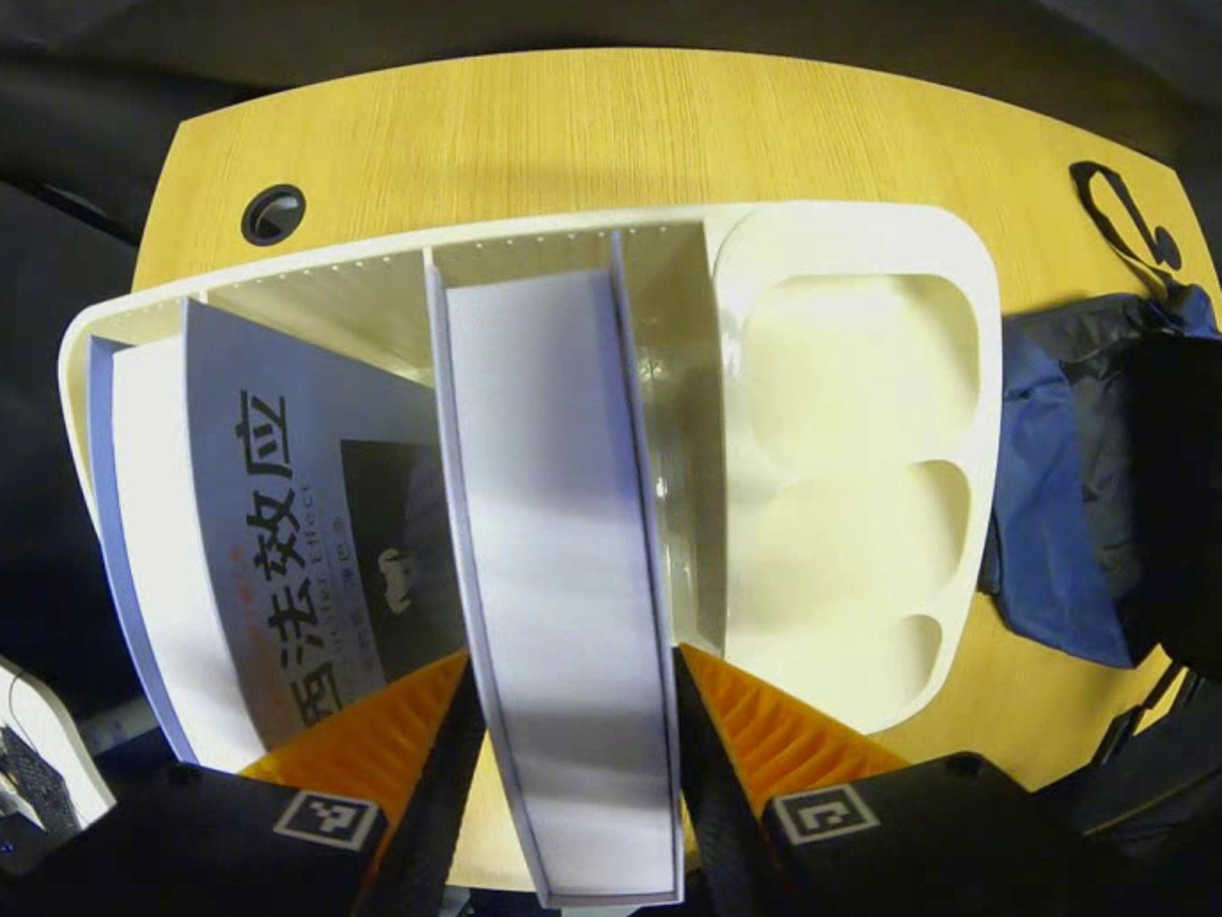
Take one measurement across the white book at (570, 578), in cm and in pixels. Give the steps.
Physical size: about 3.9 cm
Edges: (460, 593), (659, 567)
Size in pixels = sqrt((659 - 460)^2 + (593 - 567)^2) = 201 px
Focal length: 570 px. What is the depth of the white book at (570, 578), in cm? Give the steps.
Distance from the camera = focal length * physical size / size in pixels = 570 * 3.9 / 201 = 11.1 cm
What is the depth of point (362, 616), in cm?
14.9
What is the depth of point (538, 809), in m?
0.097
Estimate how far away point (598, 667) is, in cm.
10.2
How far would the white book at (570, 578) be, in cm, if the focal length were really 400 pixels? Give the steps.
Distance from the camera = focal length * physical size / size in pixels = 400 * 3.9 / 201 = 7.8 cm
